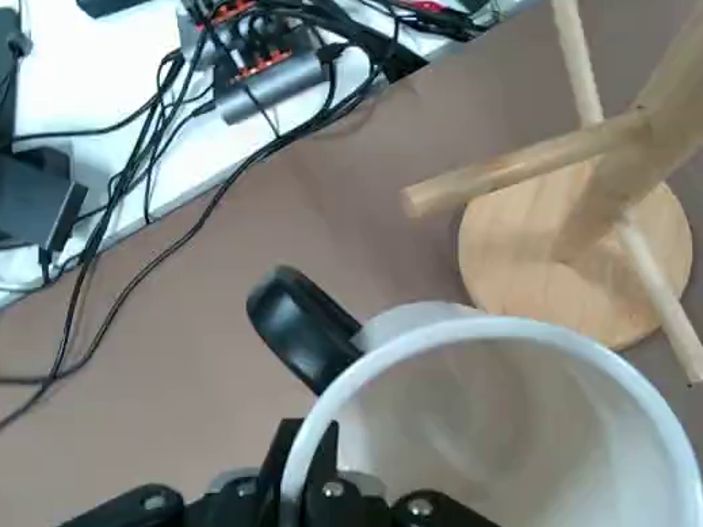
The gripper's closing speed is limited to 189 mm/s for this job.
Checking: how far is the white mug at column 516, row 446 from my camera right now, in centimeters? 17.5
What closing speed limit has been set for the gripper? 189 mm/s
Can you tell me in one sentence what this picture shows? A black gripper is at the rim of a white mug with a black handle, near a wooden mug stand on a brown surface, with black cables and electronic devices on a white surface behind.
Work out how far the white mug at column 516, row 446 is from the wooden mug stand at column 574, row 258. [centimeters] 21.9
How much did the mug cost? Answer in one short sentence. I can't tell the mug's price from the photo.
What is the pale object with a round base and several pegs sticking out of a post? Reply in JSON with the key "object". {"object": "wooden mug stand"}
